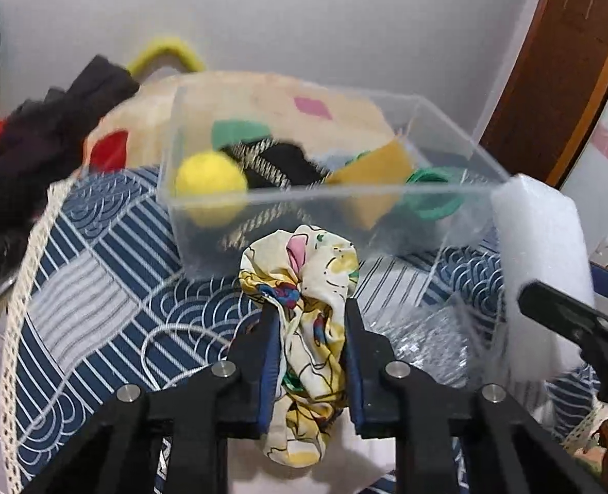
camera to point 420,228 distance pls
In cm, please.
It's about 22.1 cm away.
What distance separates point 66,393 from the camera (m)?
It's about 0.129 m away.
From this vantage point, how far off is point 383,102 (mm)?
303 mm or so.
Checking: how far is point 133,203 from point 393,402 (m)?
Close to 0.234 m.
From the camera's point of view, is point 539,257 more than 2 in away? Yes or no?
yes
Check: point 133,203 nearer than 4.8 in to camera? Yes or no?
no
